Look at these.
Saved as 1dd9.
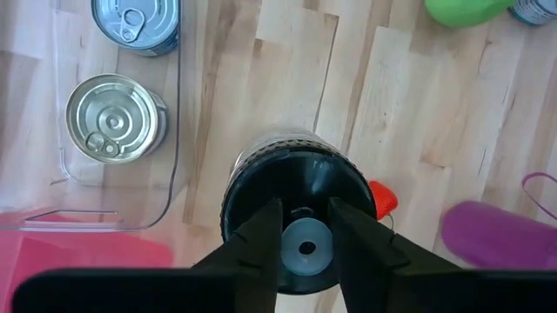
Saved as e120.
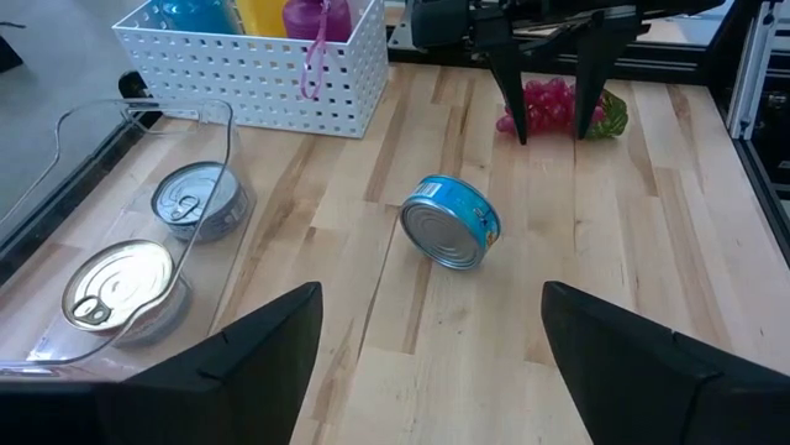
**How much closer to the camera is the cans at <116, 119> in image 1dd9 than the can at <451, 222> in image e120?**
2.0 inches

